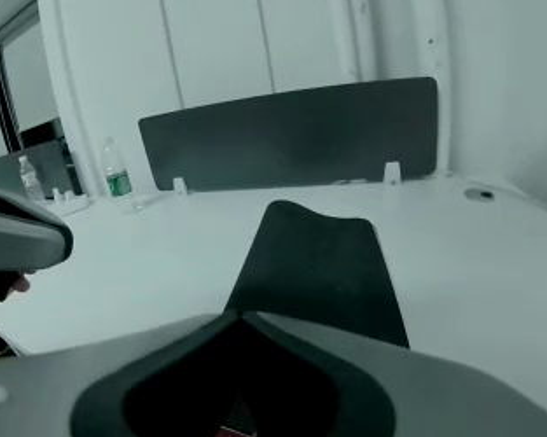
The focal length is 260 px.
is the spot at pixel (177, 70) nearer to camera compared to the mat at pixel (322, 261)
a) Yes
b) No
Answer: b)
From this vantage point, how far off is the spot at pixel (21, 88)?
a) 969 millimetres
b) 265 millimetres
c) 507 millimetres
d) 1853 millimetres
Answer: a)
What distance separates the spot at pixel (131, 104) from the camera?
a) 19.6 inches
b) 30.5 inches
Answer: b)
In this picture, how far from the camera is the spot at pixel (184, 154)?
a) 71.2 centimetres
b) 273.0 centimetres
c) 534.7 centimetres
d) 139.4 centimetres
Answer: a)
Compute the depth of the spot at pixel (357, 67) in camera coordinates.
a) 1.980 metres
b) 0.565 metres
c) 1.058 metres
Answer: b)
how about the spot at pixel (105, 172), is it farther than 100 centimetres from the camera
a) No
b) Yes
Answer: a)
